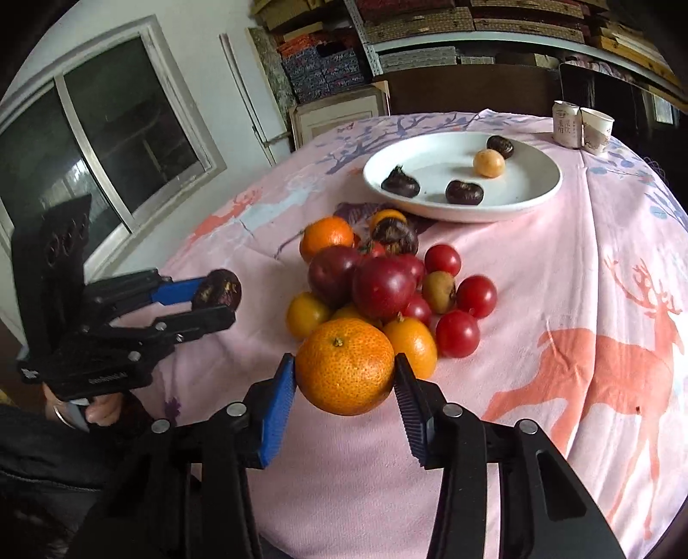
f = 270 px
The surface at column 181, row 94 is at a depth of 35.0 in.
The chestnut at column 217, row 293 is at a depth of 6.3 in.
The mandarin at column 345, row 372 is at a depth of 4.0 in.
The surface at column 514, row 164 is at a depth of 11.2 in.
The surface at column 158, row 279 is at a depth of 6.7 in.
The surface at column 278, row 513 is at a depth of 4.2 in.
